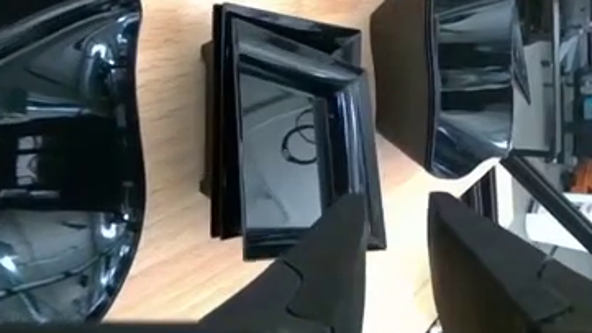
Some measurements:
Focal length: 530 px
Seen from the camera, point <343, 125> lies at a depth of 169 millimetres.
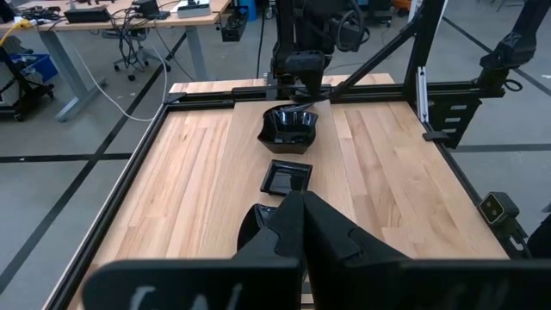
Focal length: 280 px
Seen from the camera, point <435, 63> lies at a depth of 2762 millimetres.
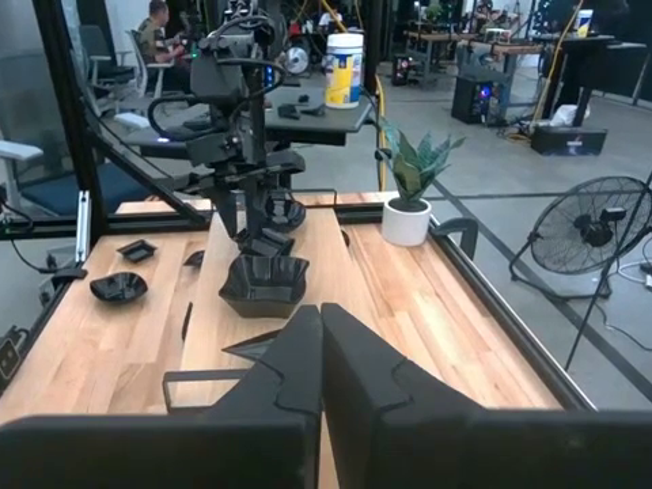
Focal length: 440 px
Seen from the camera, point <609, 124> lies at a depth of 5232 millimetres.
